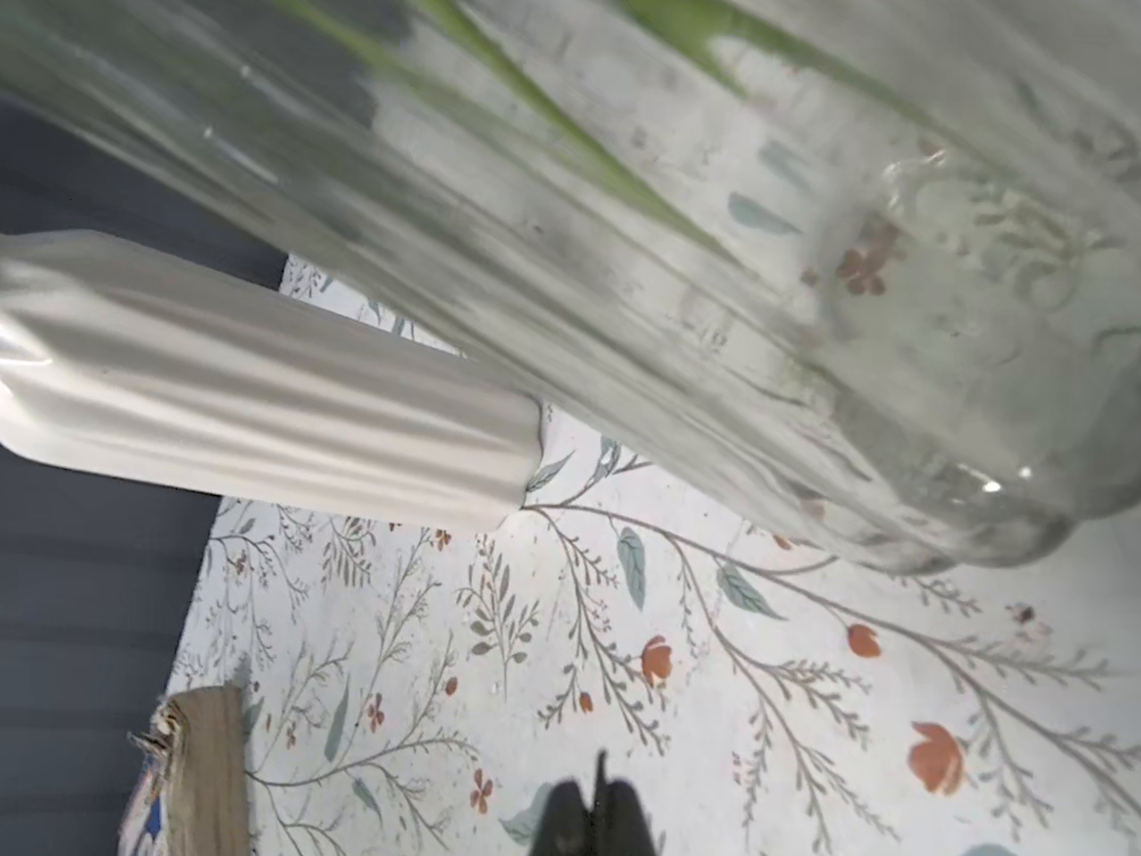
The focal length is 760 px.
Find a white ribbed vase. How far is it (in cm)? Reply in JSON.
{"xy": [132, 366], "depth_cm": 19.1}
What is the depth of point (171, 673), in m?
0.544
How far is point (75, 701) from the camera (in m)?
0.556
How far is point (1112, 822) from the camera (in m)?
0.123
